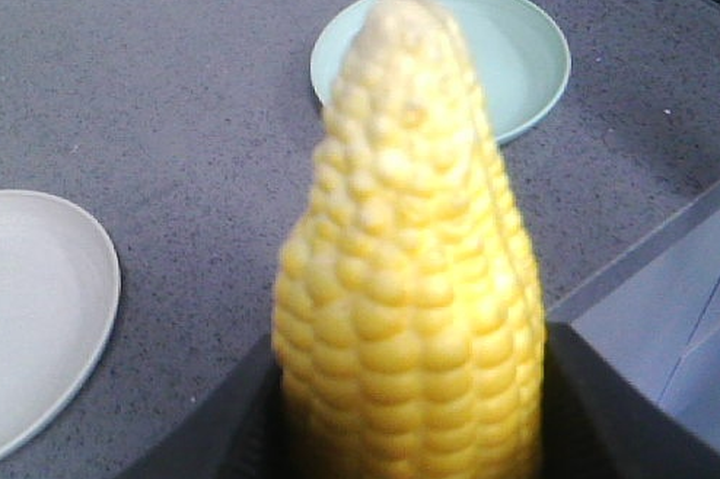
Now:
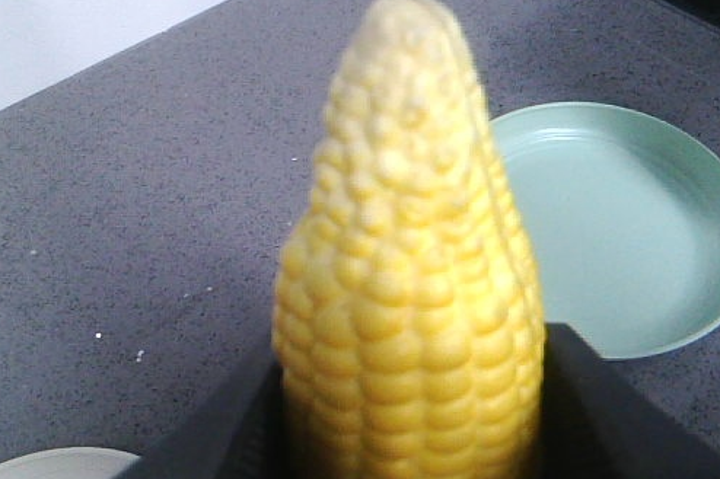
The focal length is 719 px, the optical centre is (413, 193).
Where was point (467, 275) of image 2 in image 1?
moved
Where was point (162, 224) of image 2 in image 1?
[108, 63]
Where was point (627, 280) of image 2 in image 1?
hidden
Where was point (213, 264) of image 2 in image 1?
[143, 91]
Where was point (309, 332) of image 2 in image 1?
moved
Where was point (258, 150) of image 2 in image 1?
[193, 15]
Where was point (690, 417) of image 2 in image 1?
hidden
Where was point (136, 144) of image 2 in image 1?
[96, 7]
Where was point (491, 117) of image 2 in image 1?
hidden
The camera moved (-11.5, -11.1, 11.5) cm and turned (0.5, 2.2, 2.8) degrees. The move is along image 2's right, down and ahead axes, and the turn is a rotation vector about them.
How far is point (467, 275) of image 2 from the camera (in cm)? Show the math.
In image 1: it moved, so can't triangulate
Depth by eye ≈ 8.6 cm
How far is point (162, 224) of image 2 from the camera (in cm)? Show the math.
In image 1: (108, 63)
Lens distortion: small
Corrected for the turn = (108, 63) rotated by (-0.5, -2.2, -2.8) degrees = (69, 83)
Shift in y = 83 - 224 = -141 px
Pixels from centre = 83 - 193 = -110 px
Depth = (focal length · move down - pixels from centre · move ahead) / shift = (719 · (-11.1) - (-110) · 11.5) / (-141) = (-7980.9 - (-1265)) / (-141) = -6715.9 / (-141) = 47.6 cm
